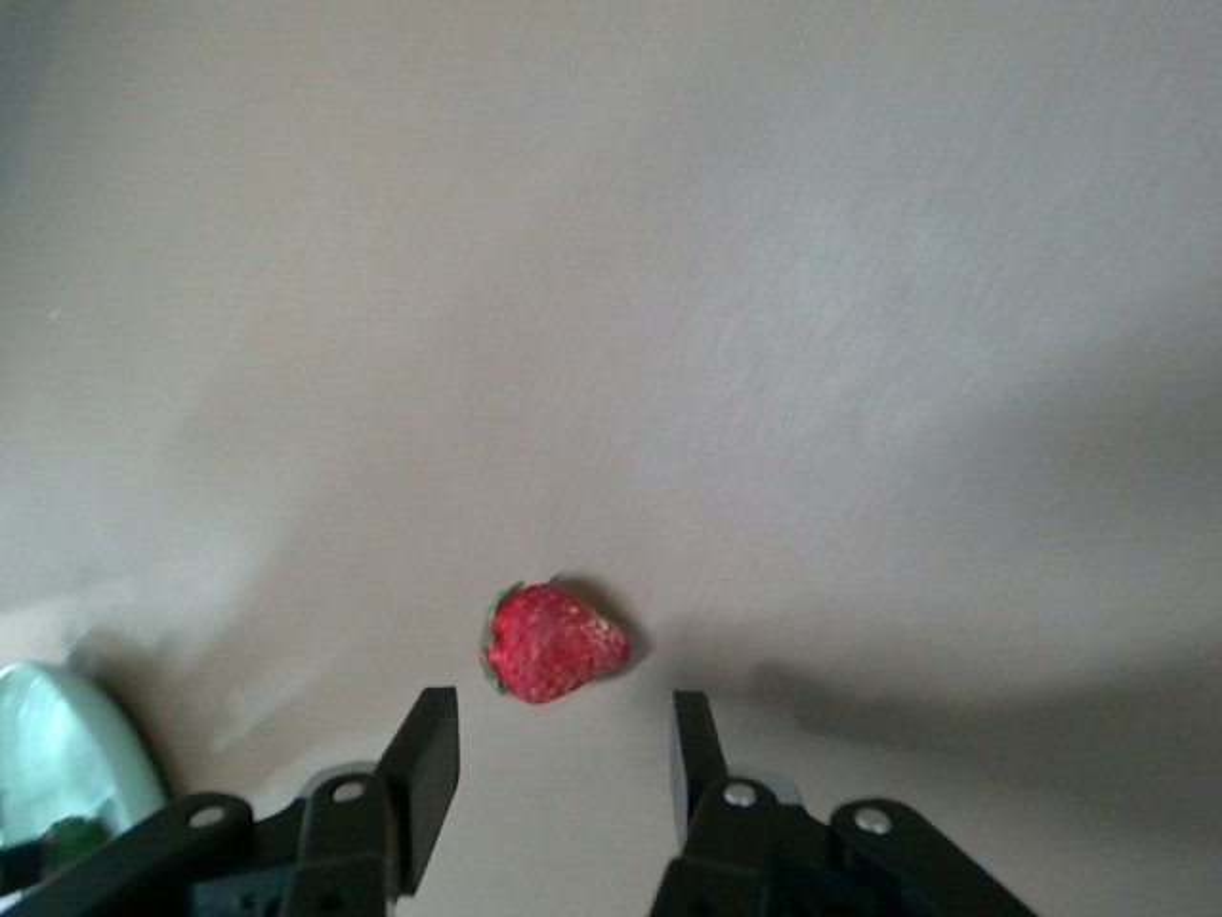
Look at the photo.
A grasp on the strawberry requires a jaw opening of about 3cm.
